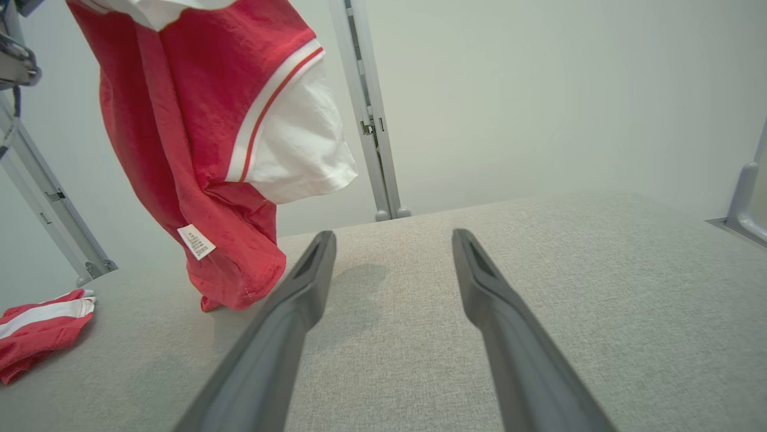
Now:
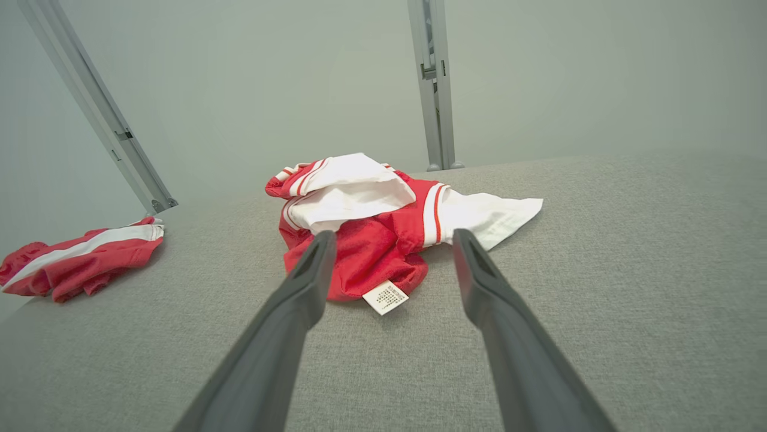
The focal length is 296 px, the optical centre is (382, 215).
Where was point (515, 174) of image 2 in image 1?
[443, 225]
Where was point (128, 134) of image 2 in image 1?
[60, 194]
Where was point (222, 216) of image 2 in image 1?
[159, 284]
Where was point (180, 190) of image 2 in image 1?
[116, 251]
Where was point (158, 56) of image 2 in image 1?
[96, 116]
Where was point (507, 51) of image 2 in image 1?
[436, 109]
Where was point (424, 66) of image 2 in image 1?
[364, 123]
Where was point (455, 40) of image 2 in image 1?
[389, 100]
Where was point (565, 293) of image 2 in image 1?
[479, 342]
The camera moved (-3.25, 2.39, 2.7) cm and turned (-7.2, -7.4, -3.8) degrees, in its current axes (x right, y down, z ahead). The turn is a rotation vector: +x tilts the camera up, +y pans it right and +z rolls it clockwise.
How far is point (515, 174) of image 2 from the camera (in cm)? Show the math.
In image 1: (443, 225)
Lens distortion: small
Corrected for the turn = (443, 225) rotated by (7.2, 7.4, 3.8) degrees = (485, 193)
Shift in x = 485 - 515 = -30 px
Pixels from centre = 485 - 382 = 103 px
Depth = (focal length * move right - pixels from centre * move ahead) / shift = (296 * (-3.25) - 103 * 2.7) / (-30) = (-962 - 278.1) / (-30) = -1240.1 / (-30) = 41.3 cm
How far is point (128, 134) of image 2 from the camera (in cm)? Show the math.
In image 1: (60, 194)
Lens distortion: too large to triangulate
Depth by eye: about 97.2 cm
